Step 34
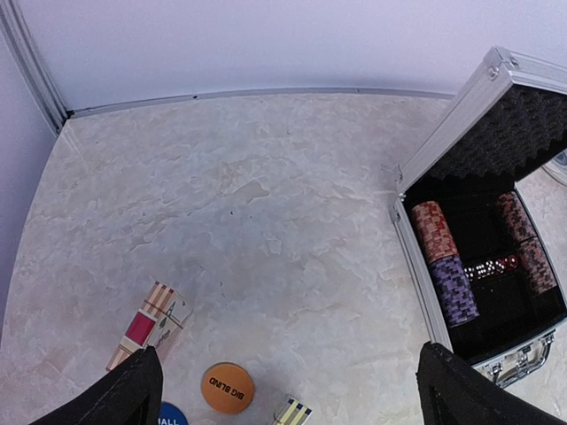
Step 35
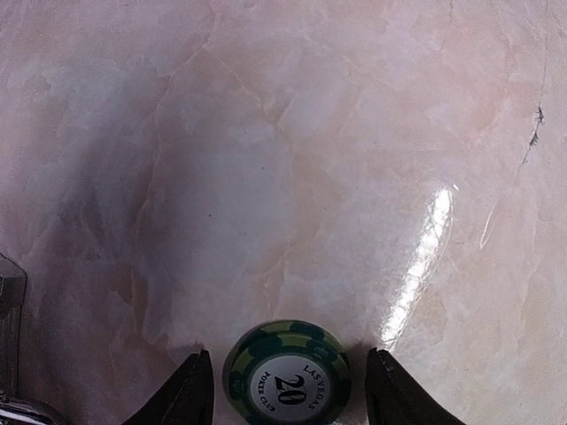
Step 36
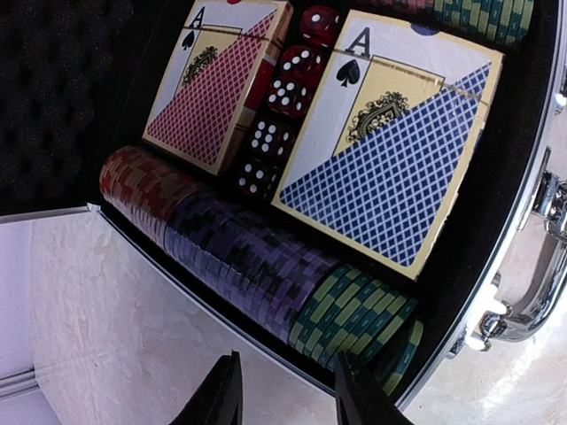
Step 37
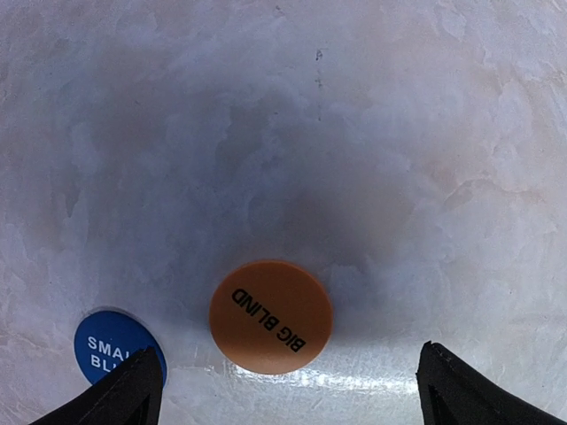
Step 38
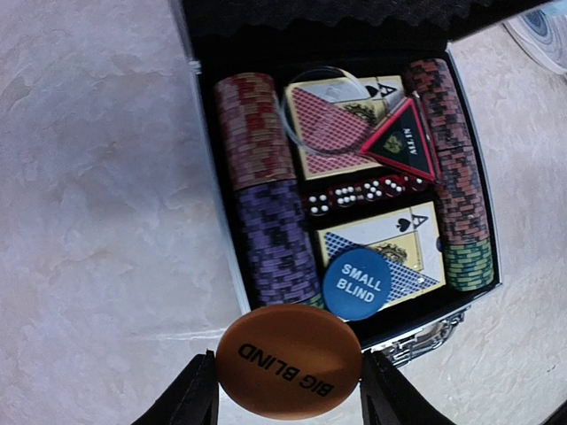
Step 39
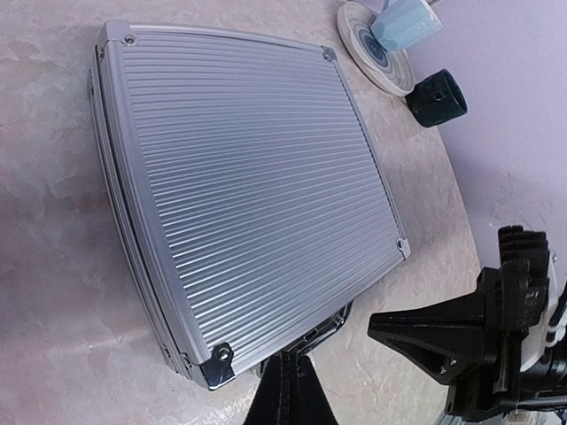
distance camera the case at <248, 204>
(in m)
0.17
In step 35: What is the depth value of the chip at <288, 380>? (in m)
0.09
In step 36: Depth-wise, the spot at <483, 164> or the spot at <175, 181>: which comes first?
spot at <483, 164>
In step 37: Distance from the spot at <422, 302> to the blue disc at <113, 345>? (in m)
0.14
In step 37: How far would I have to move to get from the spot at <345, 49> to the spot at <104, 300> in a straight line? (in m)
0.15
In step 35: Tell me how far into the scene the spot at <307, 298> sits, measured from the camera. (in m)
0.10
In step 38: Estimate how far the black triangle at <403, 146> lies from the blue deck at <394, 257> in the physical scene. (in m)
0.08
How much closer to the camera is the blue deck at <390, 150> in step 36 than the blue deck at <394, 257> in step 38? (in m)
0.10
